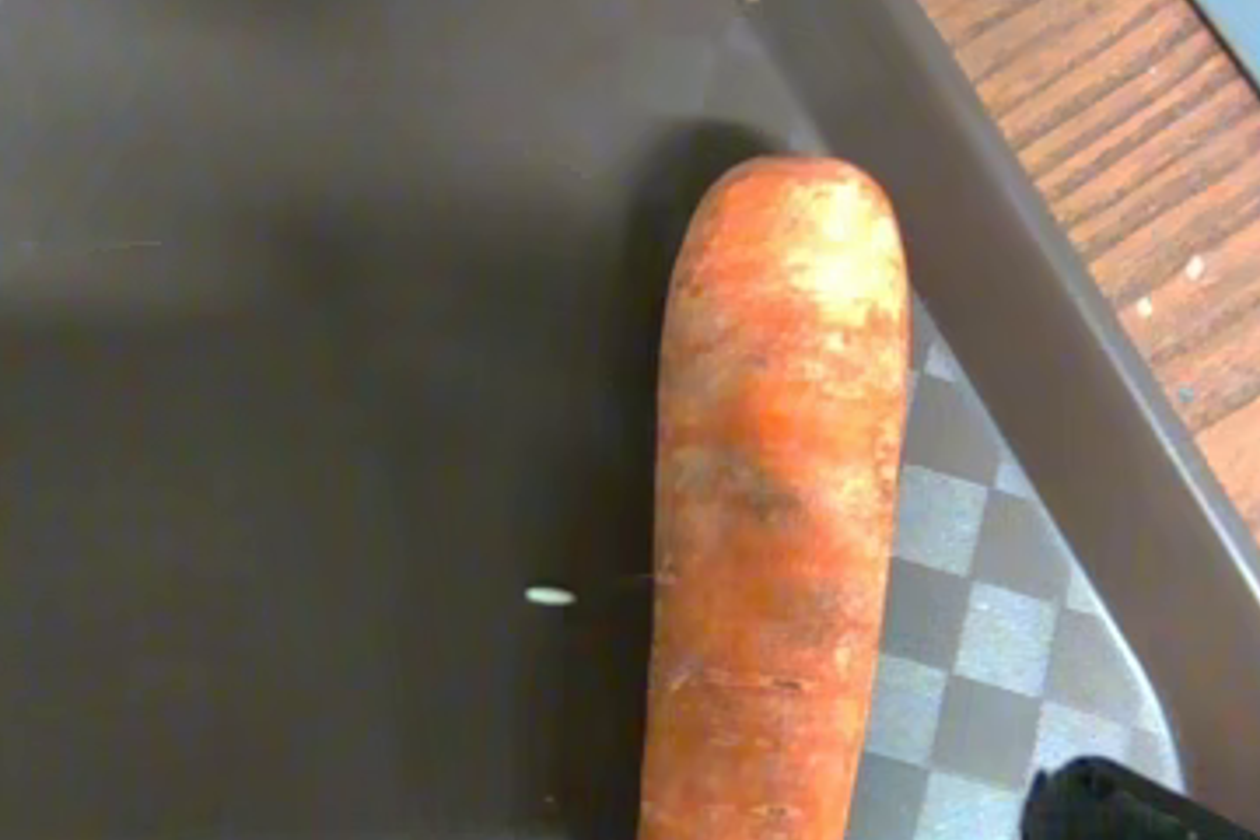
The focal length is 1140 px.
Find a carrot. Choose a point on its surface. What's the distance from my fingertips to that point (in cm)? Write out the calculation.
Where the fingertips would meet: pixel (477, 828), depth ≈ 9.5 cm
Carrot: pixel (785, 302), depth ≈ 12.4 cm
Forward = object depth − fingertip depth = 12.4 − 9.5 = 2.9 cm
Right of the fingertips ≈ 3.3 cm
Down from the fingertips ≈ -4.7 cm
Straight-line distance = √(forward² + right² + down²) = √(2.9² + 3.3² + (-4.7)²) = 6.4 cm
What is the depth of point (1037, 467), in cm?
14.9
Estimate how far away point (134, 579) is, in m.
0.146
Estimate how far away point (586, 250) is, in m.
0.155
